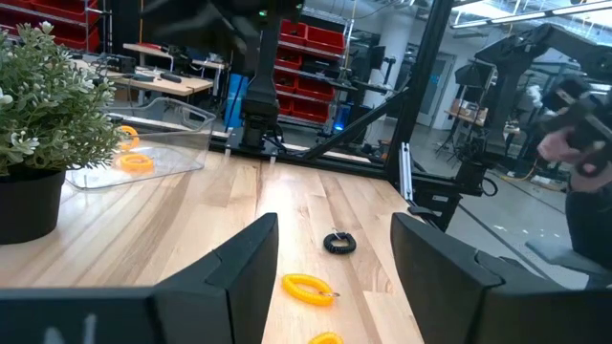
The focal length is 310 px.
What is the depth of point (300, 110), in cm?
387.8
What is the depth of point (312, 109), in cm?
388.4
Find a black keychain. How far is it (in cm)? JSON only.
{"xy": [338, 243], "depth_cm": 46.8}
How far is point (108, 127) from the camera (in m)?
0.331
